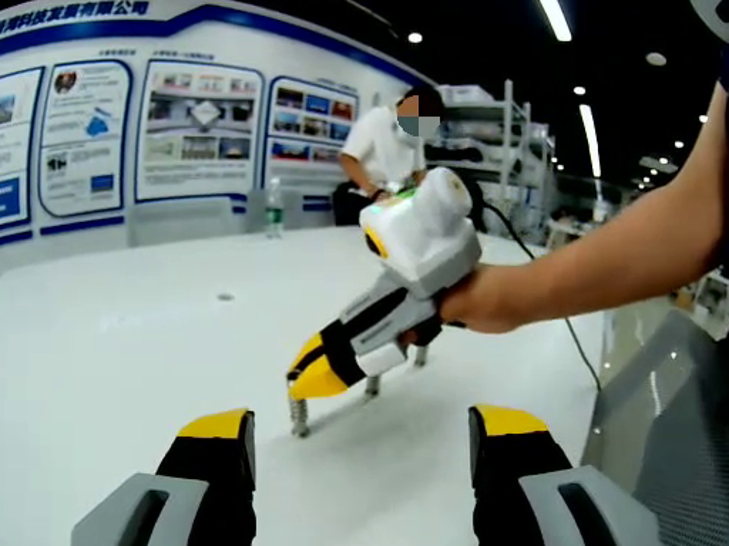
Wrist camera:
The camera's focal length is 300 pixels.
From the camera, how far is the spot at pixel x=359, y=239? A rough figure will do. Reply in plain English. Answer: Depth: 1.2 m.
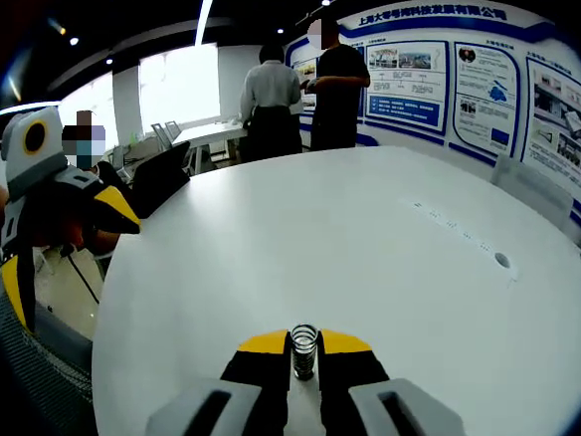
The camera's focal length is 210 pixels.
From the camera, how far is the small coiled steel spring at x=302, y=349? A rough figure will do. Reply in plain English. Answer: Depth: 0.1 m.
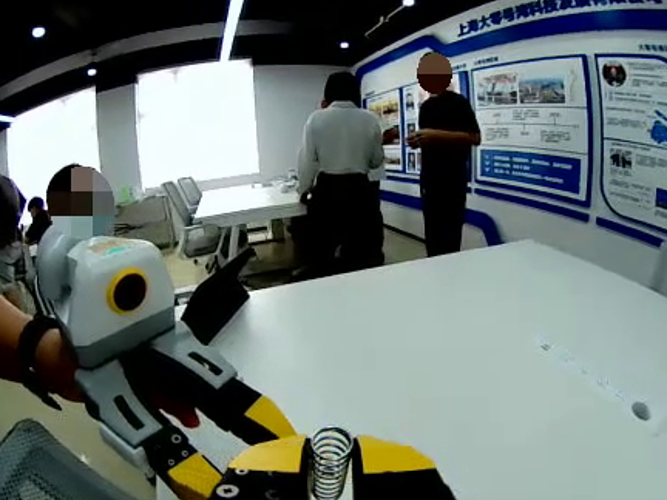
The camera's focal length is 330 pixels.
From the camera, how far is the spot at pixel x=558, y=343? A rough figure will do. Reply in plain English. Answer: Depth: 0.5 m.
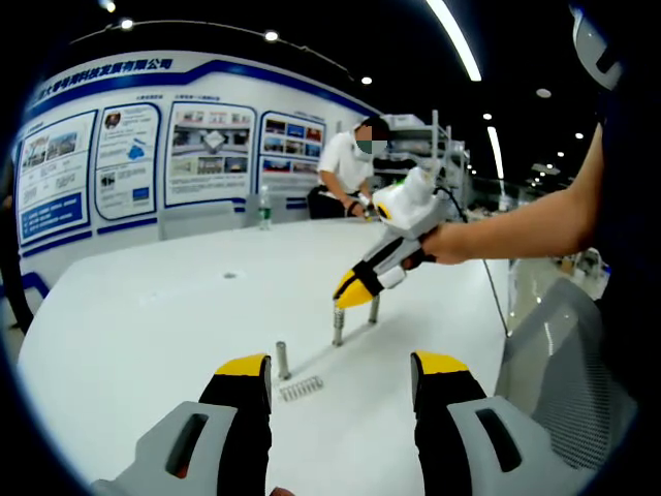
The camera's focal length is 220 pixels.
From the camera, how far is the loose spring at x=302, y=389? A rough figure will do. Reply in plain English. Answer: Depth: 0.2 m.
